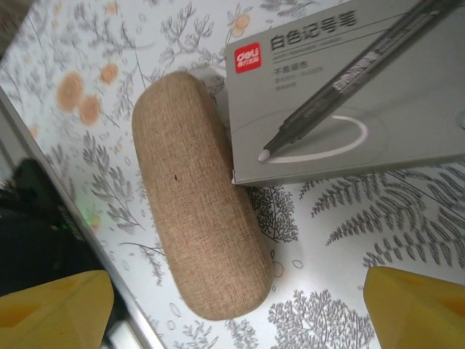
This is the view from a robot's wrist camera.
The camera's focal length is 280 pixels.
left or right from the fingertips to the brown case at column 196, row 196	left
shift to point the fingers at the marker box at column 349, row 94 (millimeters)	54 to the right, 49 up
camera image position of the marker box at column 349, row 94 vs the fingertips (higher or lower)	higher
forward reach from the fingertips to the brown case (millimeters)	71
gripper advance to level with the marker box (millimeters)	69
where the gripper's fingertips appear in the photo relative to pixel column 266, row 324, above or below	above
